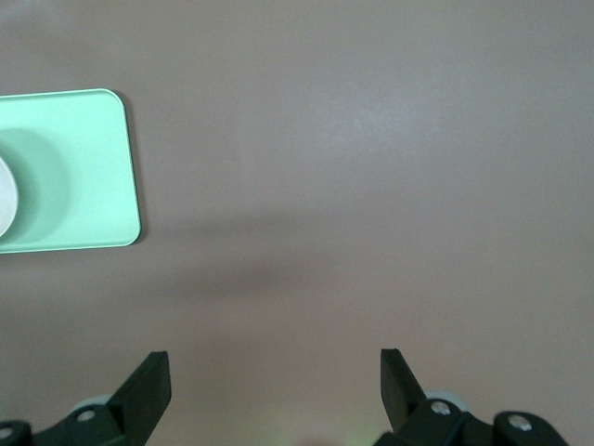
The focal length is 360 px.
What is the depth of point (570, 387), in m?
0.650
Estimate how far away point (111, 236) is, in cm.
63.0
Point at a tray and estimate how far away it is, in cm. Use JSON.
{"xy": [65, 144], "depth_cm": 60.9}
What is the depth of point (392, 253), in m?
0.622
